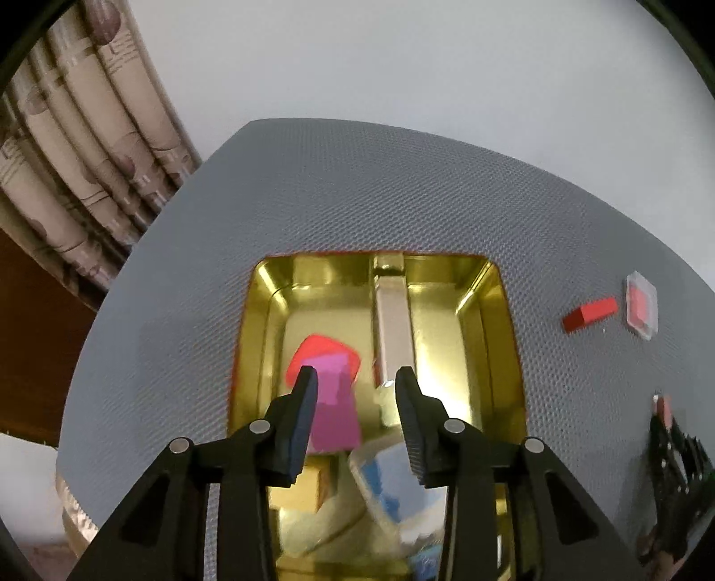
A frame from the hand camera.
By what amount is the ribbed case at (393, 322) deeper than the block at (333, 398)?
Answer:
Close to 3.5 cm.
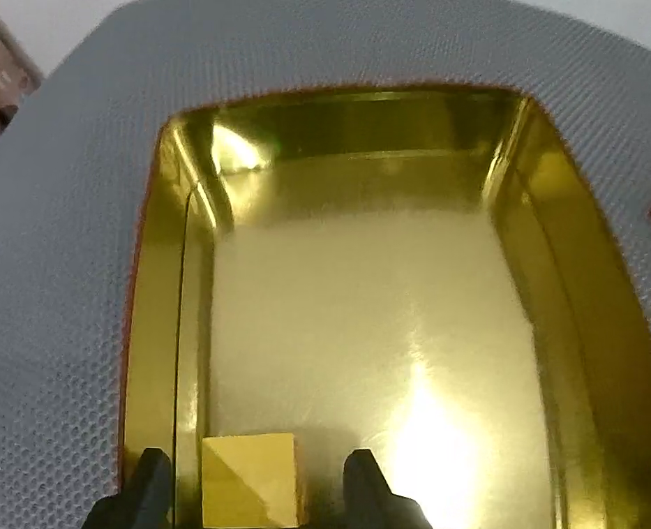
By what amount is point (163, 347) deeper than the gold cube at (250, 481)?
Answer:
Close to 3.4 cm.
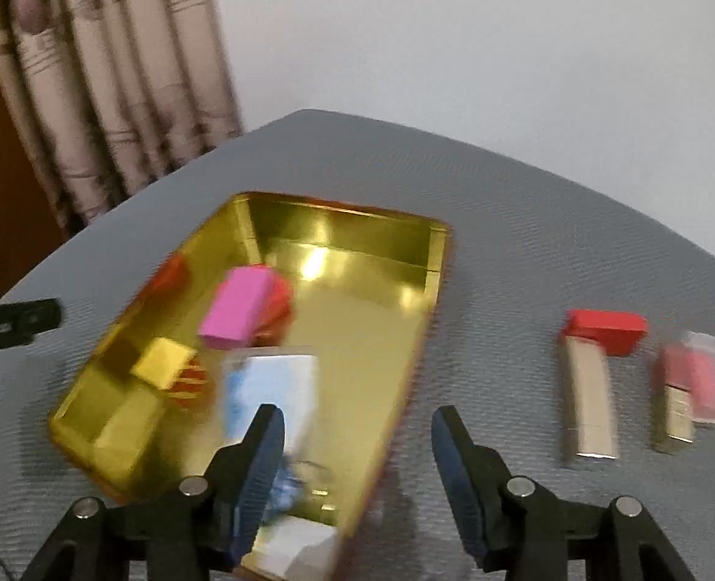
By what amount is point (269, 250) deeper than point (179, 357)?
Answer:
Close to 11.7 cm.
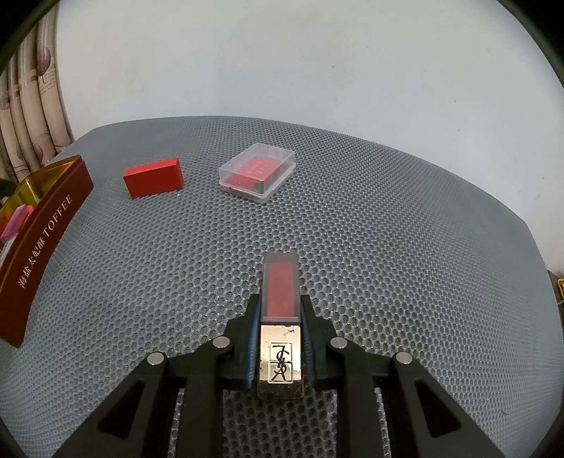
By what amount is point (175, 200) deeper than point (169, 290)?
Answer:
Close to 6.0 cm.
